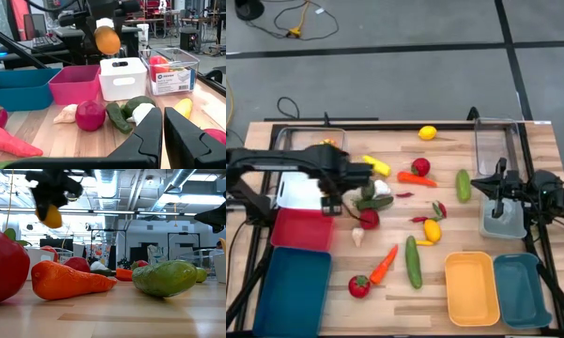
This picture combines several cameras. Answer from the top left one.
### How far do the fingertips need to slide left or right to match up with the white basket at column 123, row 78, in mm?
left by 66 millimeters

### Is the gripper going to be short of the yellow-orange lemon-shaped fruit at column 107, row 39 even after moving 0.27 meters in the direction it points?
yes

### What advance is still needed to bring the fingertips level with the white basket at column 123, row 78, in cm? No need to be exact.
approximately 43 centimeters

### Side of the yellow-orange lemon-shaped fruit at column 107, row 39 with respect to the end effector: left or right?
left

